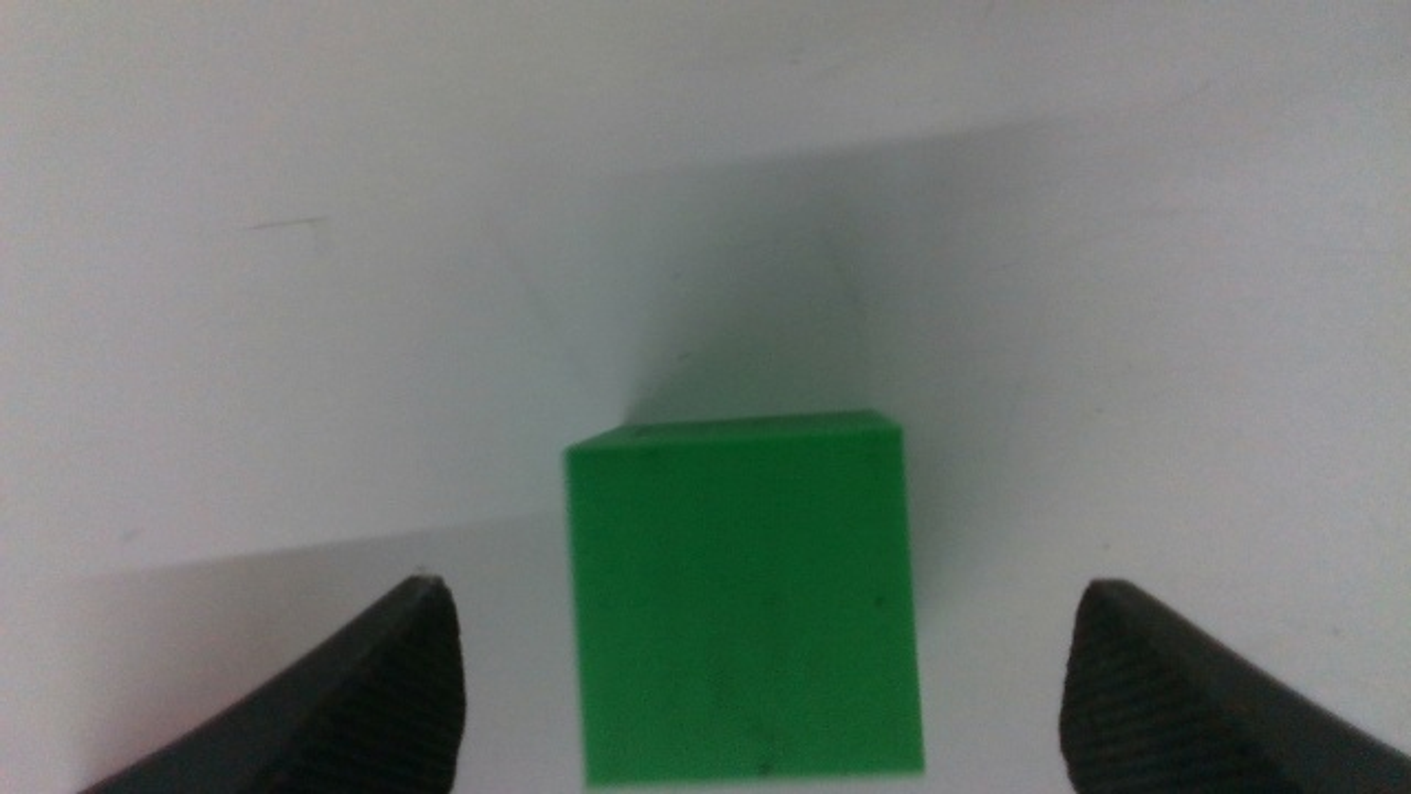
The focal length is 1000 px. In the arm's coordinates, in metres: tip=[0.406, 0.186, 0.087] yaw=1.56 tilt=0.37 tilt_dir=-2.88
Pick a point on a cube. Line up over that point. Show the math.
Cube: pixel (741, 594)
Where the gripper would land: (770, 615)
Offset right in the picture ≈ -0.004 m
Offset up in the picture ≈ 0.003 m
Picture right, in the arm's axes = (cos(yaw), sin(yaw)) = (cos(1.56), sin(1.56)) = (0.011, 1.000)
Picture up, in the arm's axes = (-sin(yaw), cos(yaw)) = (-1.000, 0.011)
Move = offset right * picture right + offset up * picture up = -0.004 * (0.011, 1.000) + 0.003 * (-1.000, 0.011) = (-0.003, -0.004) m
Target = tip + move = (0.406, 0.186) + (-0.003, -0.004) = (0.403, 0.182) m
Length of the move = sqrt((-0.003)^2 + (-0.004)^2) = 0.005 m
Lined up to begin with (within 0.02 m)? 0.005 < 0.02, so yes
